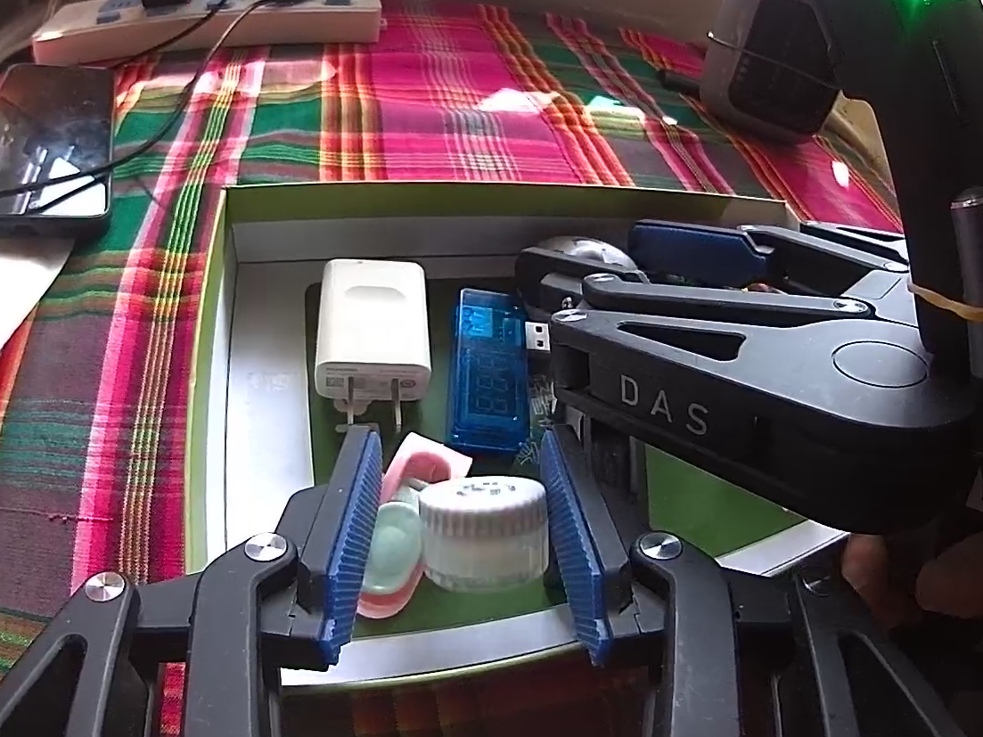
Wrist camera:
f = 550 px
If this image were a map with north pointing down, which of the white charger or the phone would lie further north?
the white charger
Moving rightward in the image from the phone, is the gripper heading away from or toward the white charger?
toward
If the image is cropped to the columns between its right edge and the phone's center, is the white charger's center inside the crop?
yes
